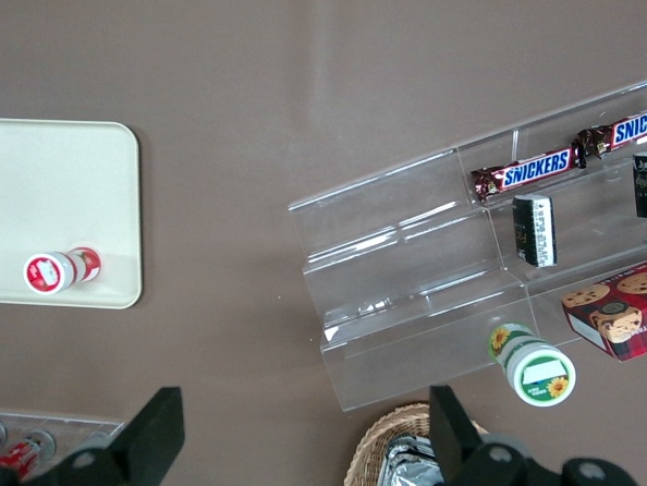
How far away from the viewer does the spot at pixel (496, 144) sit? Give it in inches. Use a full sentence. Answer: Relative to the camera, the spot at pixel (496, 144) sits at a depth of 21.6 inches.
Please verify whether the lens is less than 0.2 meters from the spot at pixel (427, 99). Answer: No.
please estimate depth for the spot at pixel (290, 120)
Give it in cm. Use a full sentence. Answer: Looking through the camera, the spot at pixel (290, 120) is about 56.5 centimeters away.
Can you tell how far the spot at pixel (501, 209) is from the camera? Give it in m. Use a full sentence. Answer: From the lens, the spot at pixel (501, 209) is about 0.553 meters away.
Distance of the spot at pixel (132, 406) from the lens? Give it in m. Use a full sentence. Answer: Measured from the camera, the spot at pixel (132, 406) is 0.664 meters away.
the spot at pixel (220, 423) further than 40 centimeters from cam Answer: Yes.
